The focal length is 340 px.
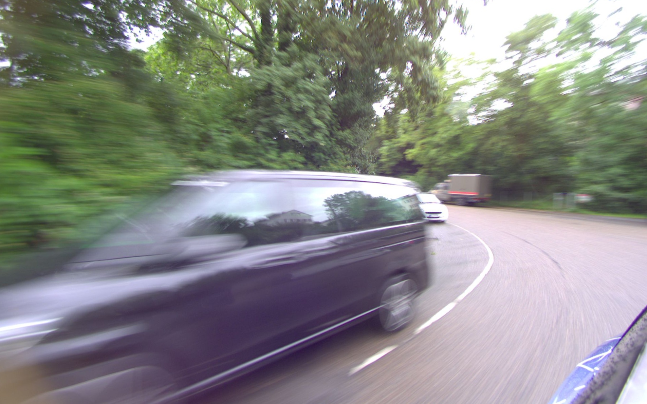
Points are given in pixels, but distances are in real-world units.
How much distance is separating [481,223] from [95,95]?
16.2 meters

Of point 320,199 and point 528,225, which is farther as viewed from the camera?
point 528,225

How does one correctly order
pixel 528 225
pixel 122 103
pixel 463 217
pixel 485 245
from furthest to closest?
pixel 463 217 → pixel 528 225 → pixel 485 245 → pixel 122 103

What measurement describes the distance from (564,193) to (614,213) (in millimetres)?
6892

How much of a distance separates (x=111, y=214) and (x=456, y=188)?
3460 cm

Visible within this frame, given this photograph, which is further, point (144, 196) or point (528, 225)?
point (528, 225)

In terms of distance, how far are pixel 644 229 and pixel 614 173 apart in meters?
17.8

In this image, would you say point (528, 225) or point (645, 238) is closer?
point (645, 238)

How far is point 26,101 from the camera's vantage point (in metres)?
5.96

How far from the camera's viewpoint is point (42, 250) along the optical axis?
258cm

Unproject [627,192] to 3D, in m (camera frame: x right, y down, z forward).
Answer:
(25.27, -0.74, 28.42)

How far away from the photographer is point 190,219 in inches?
95.0

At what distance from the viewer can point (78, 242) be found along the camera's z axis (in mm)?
2469

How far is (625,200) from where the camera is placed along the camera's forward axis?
28.5m

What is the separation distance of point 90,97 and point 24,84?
4.03 feet

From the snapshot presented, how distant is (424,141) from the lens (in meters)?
38.3

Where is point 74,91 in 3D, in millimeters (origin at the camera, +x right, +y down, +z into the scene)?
(-3952, -1681, 5261)

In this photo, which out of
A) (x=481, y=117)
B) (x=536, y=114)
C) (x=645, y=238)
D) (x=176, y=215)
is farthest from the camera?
(x=481, y=117)

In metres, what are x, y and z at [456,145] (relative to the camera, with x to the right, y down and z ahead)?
(13.85, -5.71, 35.35)

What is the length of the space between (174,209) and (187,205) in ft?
0.30

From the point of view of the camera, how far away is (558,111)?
2285 cm

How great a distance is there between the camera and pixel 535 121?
33.3 meters

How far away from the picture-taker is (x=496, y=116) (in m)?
31.6
